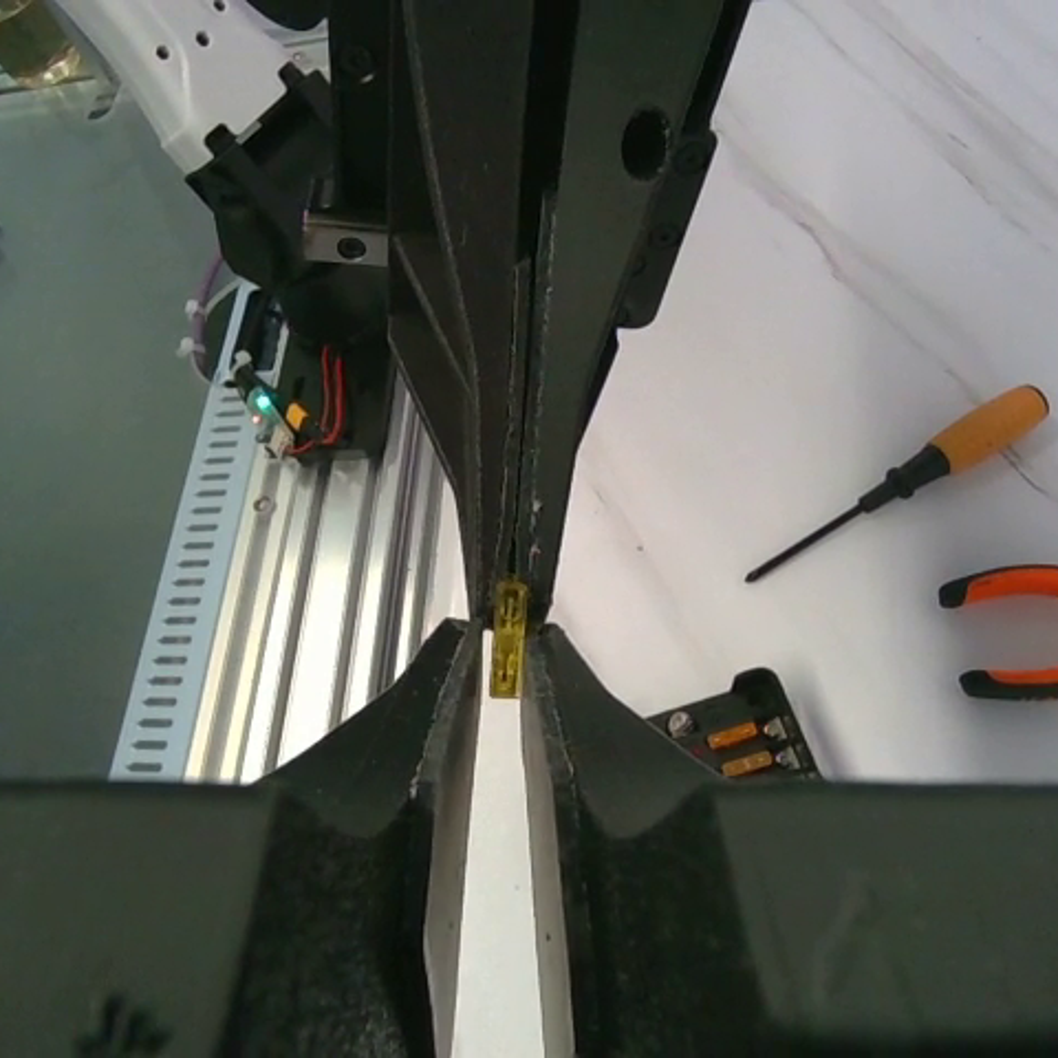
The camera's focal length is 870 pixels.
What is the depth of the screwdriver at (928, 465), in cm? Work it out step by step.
True size ~ 15.8 cm
Edges: (747, 574), (1044, 396)
Apparent size = sqrt((1044 - 747)**2 + (574 - 396)**2) = 346 px
Depth = focal length * true size / apparent size = 870 * 15.8 / 346 = 39.7 cm
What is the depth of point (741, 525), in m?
0.42
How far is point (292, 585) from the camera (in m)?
0.45
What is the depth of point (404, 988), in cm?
6.5
